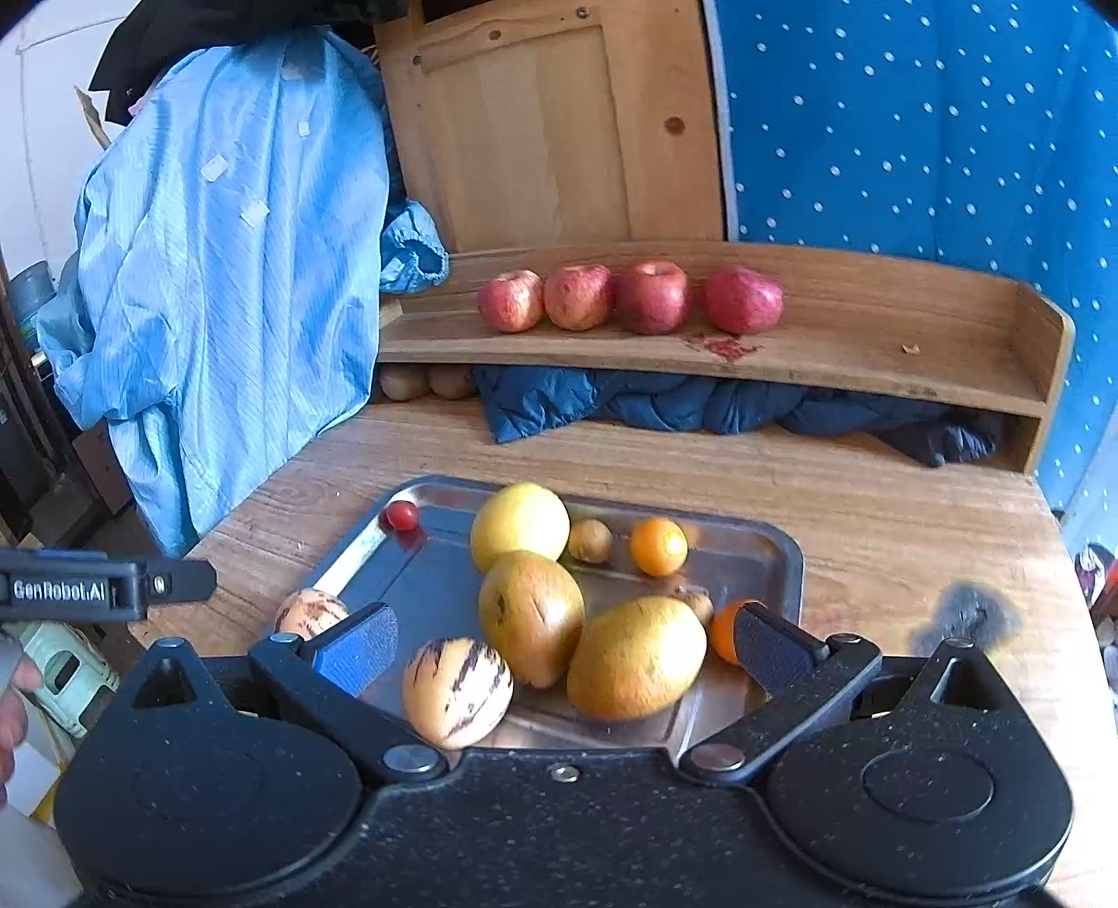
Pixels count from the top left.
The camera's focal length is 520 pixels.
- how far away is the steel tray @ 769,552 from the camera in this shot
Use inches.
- 11.6 in
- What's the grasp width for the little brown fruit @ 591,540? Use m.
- 0.027 m
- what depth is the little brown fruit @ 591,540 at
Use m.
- 0.311 m
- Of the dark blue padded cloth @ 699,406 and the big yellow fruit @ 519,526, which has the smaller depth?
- the big yellow fruit
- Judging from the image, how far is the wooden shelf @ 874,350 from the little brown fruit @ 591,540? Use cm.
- 28.0 cm
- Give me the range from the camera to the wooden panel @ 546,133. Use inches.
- 16.8 in
